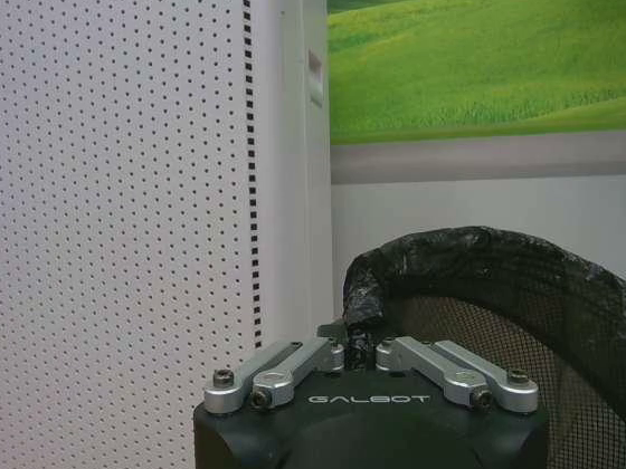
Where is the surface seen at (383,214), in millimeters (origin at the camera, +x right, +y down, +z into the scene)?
(150, -42, 927)

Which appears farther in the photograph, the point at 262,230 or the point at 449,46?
the point at 449,46

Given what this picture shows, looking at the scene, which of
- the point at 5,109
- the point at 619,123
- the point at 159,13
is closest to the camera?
the point at 159,13

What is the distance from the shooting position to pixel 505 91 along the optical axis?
835mm

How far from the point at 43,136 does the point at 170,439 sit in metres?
0.412

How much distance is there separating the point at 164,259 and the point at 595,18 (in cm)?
85.4

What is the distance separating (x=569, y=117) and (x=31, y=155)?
0.884 metres

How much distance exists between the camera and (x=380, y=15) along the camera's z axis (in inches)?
34.98

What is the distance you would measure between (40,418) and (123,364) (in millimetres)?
162

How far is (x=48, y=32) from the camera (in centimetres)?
54.9

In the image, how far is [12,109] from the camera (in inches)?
22.58

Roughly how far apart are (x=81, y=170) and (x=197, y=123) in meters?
0.169

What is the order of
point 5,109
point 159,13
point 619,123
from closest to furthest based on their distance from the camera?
point 159,13
point 5,109
point 619,123

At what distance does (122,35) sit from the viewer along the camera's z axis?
52.0 cm

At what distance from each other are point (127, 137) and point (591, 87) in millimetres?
801

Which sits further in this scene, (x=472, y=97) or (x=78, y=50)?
(x=472, y=97)

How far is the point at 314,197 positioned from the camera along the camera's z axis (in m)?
0.646

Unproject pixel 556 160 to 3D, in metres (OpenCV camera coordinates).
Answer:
(0.467, -0.143, 0.821)

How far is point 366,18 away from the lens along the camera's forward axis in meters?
0.897

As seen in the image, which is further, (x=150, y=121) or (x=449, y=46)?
(x=449, y=46)

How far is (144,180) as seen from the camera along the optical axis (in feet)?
1.743

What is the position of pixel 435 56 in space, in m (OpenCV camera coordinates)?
(0.245, -0.357, 0.866)

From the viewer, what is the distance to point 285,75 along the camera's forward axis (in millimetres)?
529
